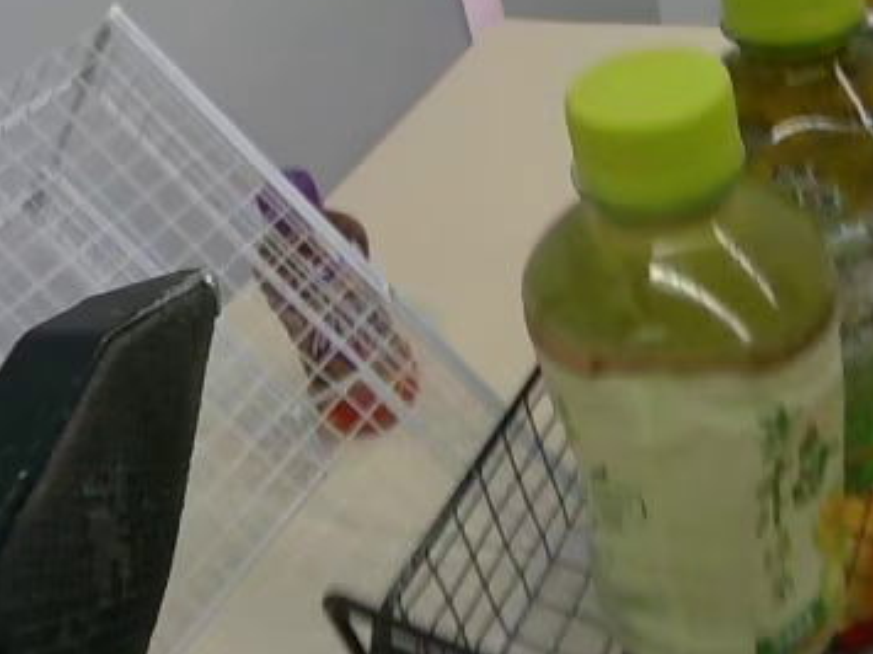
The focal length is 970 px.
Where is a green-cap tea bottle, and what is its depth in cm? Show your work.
Location: (679, 291)
Edge pixels: (556, 404), (834, 331)
Size in the image = √((834 - 556)² + (404 - 331)²) = 287 px
Actual size ≈ 6.3 cm
Distance from the camera = focal length × actual size / size in the image = 970 × 6.3 / 287 = 21.3 cm
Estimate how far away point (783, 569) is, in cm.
22.8
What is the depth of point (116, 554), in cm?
7.1
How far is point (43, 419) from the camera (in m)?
0.066
